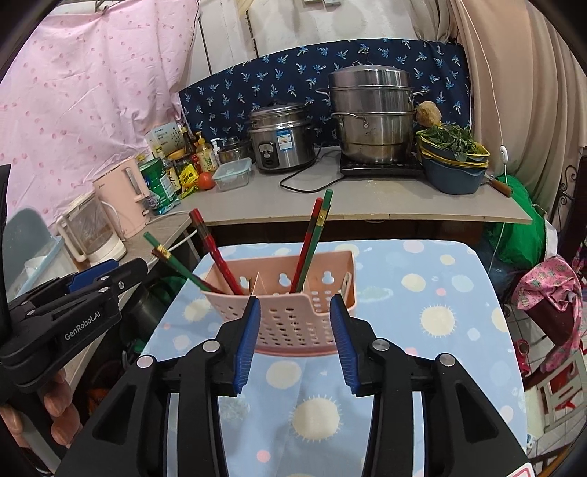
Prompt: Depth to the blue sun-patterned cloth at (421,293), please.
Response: Roughly 357 millimeters.

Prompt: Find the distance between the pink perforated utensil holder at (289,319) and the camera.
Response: I'd estimate 259 millimeters.

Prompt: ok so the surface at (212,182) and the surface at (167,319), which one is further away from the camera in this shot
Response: The surface at (212,182) sits farther back.

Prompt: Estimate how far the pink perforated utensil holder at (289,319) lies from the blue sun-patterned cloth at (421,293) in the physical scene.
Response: ~253 millimeters

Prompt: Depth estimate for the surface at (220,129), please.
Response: The depth is 1081 millimeters.

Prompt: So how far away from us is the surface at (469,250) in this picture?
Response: The camera is 410 millimeters from the surface at (469,250).

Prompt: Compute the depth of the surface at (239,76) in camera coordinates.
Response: Somewhere near 848 millimeters.

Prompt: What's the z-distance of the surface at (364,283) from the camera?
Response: Estimated at 407 millimeters.

